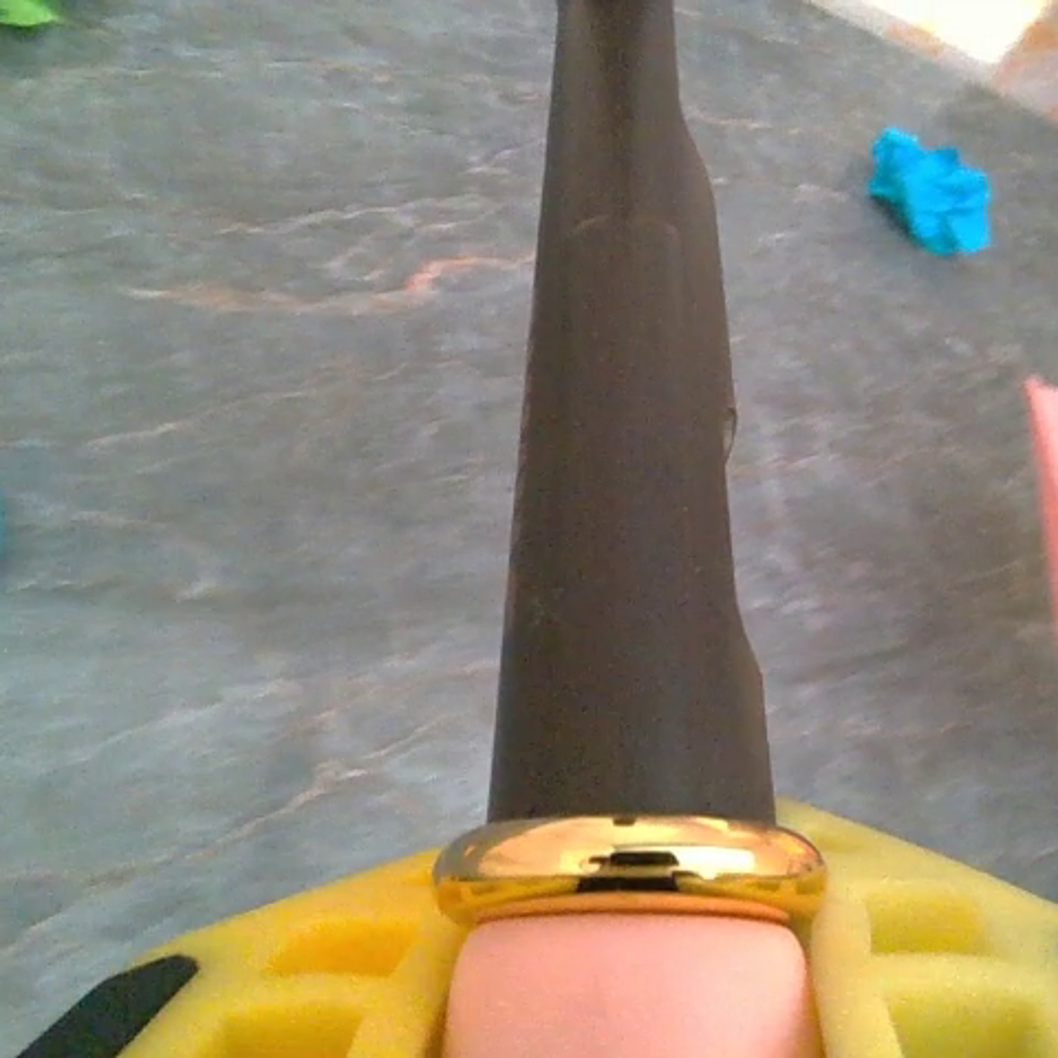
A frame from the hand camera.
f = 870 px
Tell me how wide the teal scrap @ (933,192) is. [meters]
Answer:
0.065 meters
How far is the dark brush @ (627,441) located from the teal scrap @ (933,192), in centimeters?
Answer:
44.0 centimeters
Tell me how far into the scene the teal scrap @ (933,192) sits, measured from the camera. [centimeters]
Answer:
44.9 centimeters
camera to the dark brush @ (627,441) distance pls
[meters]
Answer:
0.077 meters
